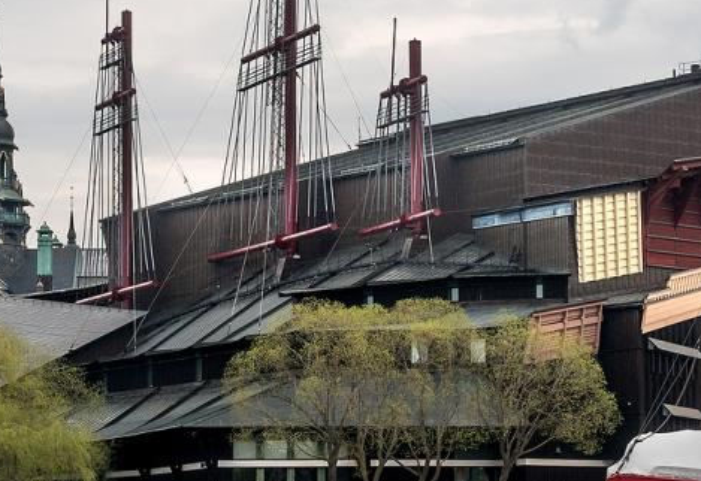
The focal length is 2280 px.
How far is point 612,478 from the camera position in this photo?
78.7m

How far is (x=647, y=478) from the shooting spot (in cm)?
7660

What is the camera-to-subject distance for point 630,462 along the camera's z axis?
255ft

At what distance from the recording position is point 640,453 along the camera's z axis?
77596 millimetres

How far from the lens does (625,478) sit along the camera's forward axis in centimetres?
7723
